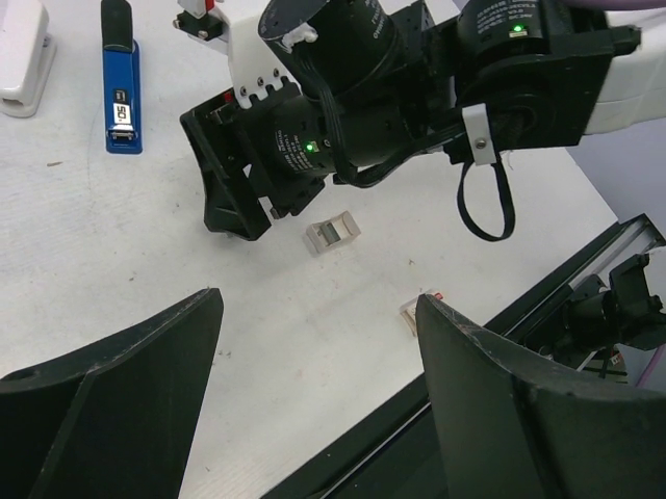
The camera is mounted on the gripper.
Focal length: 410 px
Operator: Let me know whether the surface at <655, 187> is farther from the camera than 17 inches. Answer in JSON.
Robot: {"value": true}
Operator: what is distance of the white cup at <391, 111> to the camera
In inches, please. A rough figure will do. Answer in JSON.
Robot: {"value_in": null}
Operator: Is a white stapler visible? Answer in JSON.
Robot: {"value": true}
Operator: Is the surface at <386, 90> more in the foreground than the surface at <153, 106>? Answer in JSON.
Robot: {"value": true}
Operator: is there a blue stapler here
Answer in JSON.
Robot: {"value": true}
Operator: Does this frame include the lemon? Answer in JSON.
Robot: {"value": false}
